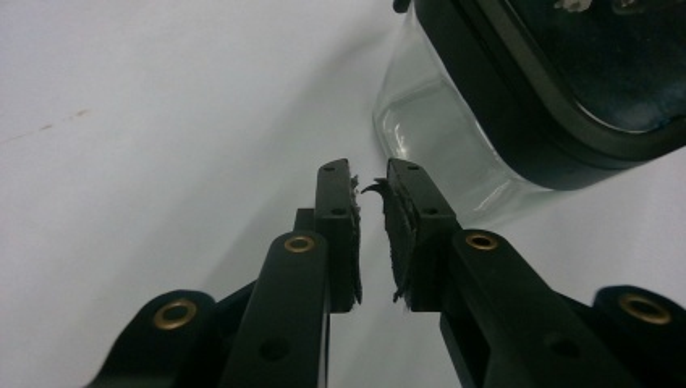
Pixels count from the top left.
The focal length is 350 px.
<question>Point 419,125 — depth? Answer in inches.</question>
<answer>Roughly 6.3 in from the viewpoint.</answer>
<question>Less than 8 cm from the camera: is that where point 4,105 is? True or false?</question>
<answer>False.</answer>
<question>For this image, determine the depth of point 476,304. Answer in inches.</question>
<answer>2.5 in from the camera.</answer>
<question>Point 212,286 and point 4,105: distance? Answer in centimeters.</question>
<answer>Around 11.7 cm, point to point.</answer>
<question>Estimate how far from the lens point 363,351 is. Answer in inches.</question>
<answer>Point 363,351 sits about 5.1 in away.</answer>
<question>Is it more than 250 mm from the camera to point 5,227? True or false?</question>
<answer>False.</answer>
